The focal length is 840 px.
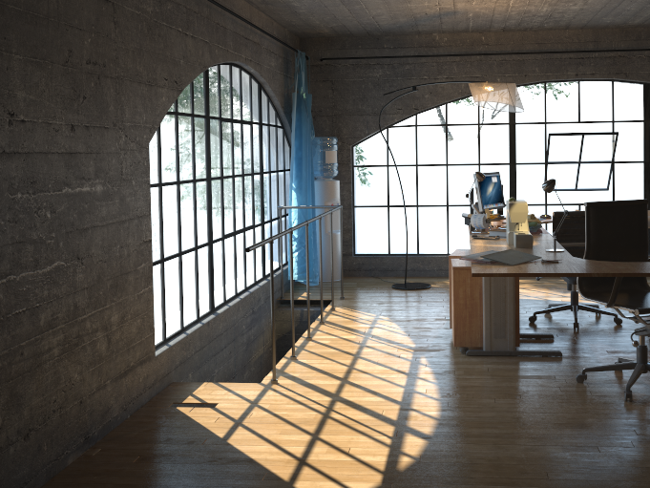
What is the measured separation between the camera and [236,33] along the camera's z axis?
6321 millimetres

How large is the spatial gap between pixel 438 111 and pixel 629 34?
23.2 meters

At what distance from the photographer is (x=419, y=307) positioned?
712 centimetres

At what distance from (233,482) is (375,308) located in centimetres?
372

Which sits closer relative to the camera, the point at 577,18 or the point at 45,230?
the point at 45,230

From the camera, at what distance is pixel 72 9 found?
3.70 metres

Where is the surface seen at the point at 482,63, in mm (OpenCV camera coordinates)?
(1614, -1848, 8464)

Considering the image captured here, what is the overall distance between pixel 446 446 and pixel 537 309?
3.30 metres

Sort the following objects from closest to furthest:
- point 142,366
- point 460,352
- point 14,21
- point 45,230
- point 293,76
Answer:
point 14,21 < point 45,230 < point 142,366 < point 460,352 < point 293,76

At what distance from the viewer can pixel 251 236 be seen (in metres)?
18.4

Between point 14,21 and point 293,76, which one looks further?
point 293,76

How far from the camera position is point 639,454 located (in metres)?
3.61

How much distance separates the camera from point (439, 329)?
620cm

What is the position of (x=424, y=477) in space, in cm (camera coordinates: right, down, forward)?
(40, 94, 344)

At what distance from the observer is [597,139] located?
19.2 meters

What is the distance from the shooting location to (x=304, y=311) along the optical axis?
757 centimetres

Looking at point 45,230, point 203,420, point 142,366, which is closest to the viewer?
point 45,230

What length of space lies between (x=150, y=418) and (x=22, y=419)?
1039mm

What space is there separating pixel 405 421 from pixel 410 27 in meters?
4.90

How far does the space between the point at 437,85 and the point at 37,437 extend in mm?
6076

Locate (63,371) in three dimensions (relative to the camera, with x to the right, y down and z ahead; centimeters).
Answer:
(-110, 54, 368)

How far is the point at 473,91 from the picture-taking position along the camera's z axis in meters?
6.68

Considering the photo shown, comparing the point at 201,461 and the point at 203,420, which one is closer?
the point at 201,461
